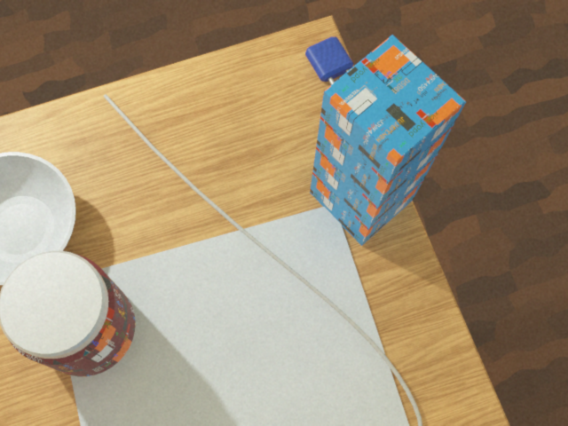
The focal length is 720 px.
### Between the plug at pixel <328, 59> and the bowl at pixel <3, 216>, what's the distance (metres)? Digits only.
0.339

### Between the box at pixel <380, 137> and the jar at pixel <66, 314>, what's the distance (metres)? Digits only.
0.257

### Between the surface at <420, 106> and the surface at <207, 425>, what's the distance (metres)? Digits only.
0.317

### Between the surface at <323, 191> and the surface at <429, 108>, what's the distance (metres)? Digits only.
0.174

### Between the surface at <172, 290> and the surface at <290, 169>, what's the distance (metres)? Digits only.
0.157

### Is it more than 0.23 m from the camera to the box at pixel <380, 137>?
Yep

